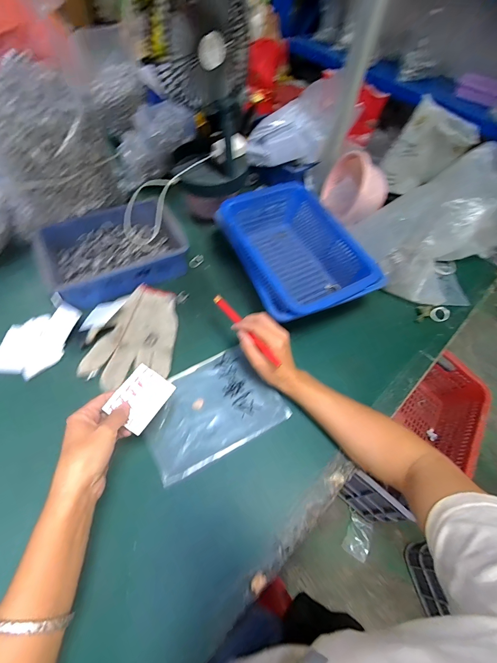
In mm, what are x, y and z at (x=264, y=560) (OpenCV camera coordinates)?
(19, 275, 360)

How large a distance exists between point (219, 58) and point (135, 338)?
0.472 m

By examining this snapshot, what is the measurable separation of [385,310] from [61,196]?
652mm

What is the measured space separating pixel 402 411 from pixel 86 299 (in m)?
0.963

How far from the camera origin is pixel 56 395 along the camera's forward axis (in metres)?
0.462

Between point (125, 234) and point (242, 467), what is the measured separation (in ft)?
1.615

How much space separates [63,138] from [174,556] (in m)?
0.650

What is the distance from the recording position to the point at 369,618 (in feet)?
2.892

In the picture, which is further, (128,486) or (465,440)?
(465,440)

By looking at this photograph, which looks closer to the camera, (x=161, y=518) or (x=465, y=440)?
(x=161, y=518)

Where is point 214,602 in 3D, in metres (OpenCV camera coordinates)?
(-0.039, 0.308, 0.341)

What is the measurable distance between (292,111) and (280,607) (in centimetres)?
120.8

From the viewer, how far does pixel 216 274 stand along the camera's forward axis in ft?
2.077

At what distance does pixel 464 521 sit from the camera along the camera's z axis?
0.882 ft

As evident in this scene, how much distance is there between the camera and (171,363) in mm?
491

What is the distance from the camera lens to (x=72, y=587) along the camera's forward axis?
0.260 metres

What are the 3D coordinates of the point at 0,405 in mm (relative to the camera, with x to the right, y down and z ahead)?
(-366, 109, 443)

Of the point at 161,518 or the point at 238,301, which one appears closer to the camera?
the point at 161,518

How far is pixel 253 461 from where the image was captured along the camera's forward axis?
0.423 m

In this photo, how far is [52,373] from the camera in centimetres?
47.9

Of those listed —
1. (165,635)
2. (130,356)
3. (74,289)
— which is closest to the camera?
(165,635)

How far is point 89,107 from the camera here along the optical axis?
20.91 inches

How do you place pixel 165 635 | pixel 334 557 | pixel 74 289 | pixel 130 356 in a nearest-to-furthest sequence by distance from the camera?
pixel 165 635 → pixel 130 356 → pixel 74 289 → pixel 334 557
